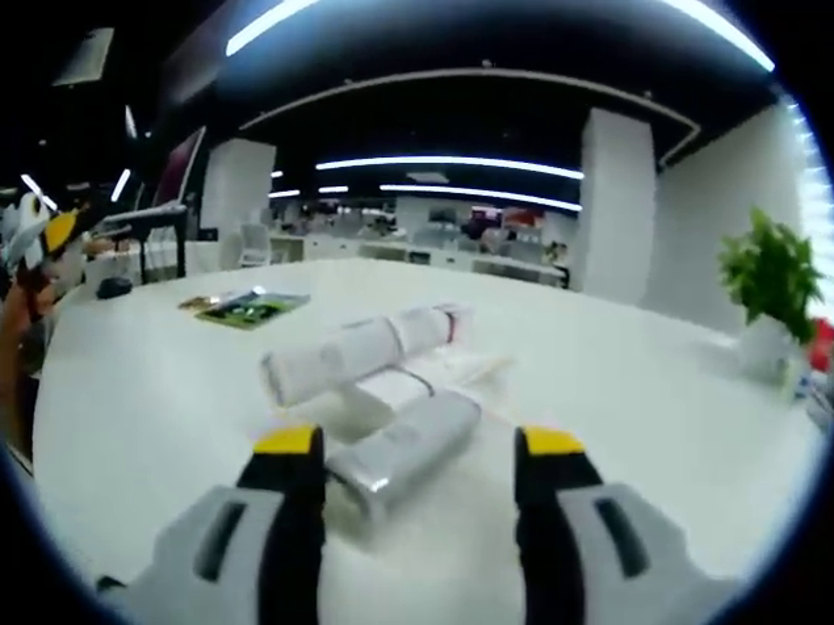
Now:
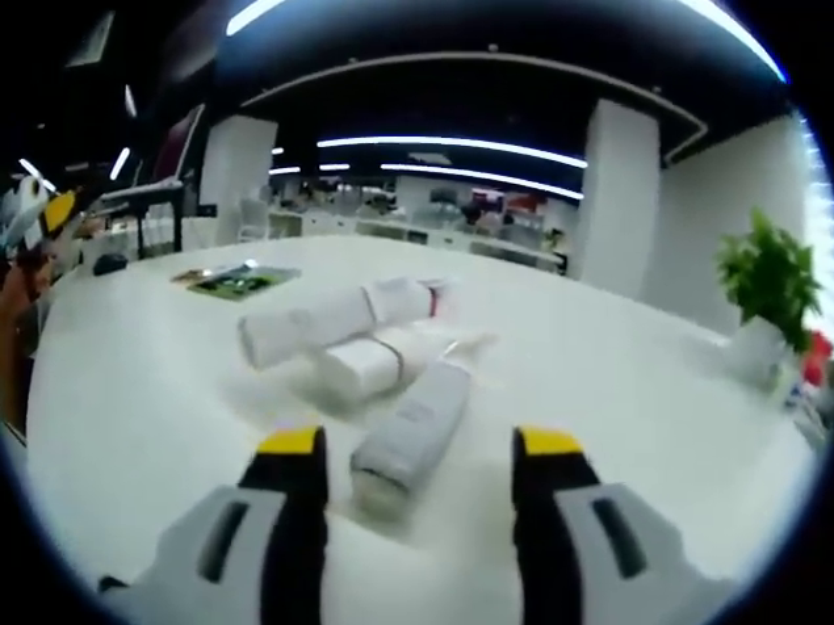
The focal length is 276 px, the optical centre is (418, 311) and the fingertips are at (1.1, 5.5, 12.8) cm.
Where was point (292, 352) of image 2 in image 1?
[321, 388]
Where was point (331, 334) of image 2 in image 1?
[359, 368]
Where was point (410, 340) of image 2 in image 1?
[436, 368]
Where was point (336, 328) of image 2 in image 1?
[365, 362]
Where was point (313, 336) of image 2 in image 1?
[341, 371]
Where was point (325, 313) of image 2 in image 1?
[352, 347]
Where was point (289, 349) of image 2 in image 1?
[318, 386]
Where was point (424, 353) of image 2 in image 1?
[452, 382]
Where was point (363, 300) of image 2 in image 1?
[388, 331]
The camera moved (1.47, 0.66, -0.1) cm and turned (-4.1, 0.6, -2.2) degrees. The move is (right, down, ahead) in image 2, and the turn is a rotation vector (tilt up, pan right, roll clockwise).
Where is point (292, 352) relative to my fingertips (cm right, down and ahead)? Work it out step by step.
In image 1: (321, 388)
Lens distortion: too large to triangulate
Estimated depth ≈ 13.7 cm
Right of the camera ≈ -6.8 cm
Down from the camera ≈ 2.2 cm
From the fingertips = (right, down, depth) − fingertips = (-6.8, 2.2, 13.7) − (1.1, 5.5, 12.8) = (-7.9, -3.3, 0.9) cm
Between the fingers? no
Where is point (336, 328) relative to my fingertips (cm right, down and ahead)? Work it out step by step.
In image 1: (365, 362)
Lens distortion: small
Corrected for the turn = (365, 362) rotated by (4.1, -0.6, 2.2) degrees = (361, 340)
Shift in x = 361 − 336 = 25 px
Pixels from centre = 361 − 418 = -57 px
Depth = (focal length × move right − pixels from centre × move ahead) / shift = (276 × 1.47 − (-57) × (-0.1)) / 25 = (405.72 − 5.7) / 25 = 400.02 / 25 = 16.0 cm
Right of the camera = (x − centre x) × depth / focal length = (336 − 418) × 16.0 / 276 = -4.8 cm
Down from the camera = (y − centre y) × depth / focal length = (328 − 311) × 16.0 / 276 = 1.0 cm
From the fingertips = (right, down, depth) − fingertips = (-4.8, 1.0, 16.0) − (1.1, 5.5, 12.8) = (-5.9, -4.5, 3.2) cm
Between the fingers? no
